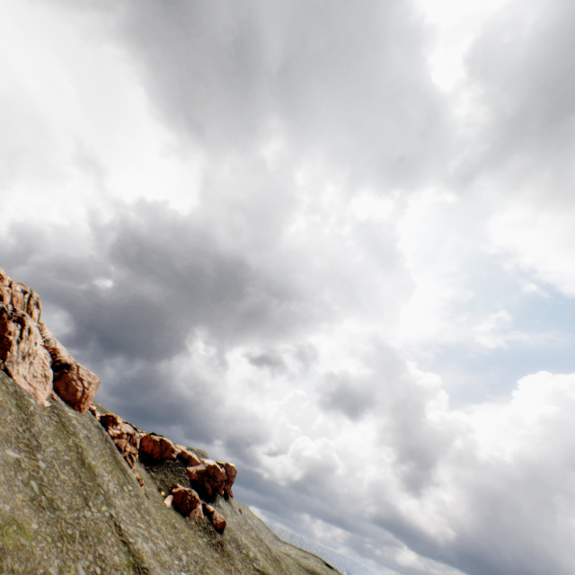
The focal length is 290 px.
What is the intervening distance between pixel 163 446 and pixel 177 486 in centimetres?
1040

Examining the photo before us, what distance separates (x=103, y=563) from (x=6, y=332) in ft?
94.8

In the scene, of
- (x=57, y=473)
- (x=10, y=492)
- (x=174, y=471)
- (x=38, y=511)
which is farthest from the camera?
(x=174, y=471)

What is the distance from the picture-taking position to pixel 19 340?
3784 centimetres

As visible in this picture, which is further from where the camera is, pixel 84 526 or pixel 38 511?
pixel 84 526

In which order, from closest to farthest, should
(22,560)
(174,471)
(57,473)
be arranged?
(22,560)
(57,473)
(174,471)

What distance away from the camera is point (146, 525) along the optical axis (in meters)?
37.9

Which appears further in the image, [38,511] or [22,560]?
[38,511]

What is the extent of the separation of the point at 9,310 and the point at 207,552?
4906cm

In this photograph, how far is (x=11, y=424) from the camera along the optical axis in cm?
2911

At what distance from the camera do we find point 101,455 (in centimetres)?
4022

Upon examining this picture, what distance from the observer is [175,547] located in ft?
139

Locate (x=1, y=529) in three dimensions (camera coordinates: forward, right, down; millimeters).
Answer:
(19797, -19704, 16673)

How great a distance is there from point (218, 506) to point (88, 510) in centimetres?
4302

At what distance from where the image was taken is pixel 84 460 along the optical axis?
1403 inches

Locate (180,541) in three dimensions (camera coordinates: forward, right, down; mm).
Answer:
(44750, -16711, 39506)

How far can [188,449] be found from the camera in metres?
71.3

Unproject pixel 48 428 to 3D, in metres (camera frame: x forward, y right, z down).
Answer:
(34.31, -28.58, 16.78)

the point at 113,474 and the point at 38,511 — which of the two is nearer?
the point at 38,511

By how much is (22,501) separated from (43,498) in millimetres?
2790

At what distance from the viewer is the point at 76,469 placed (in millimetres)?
32906

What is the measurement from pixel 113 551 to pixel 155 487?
2981 centimetres

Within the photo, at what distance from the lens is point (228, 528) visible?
196 feet
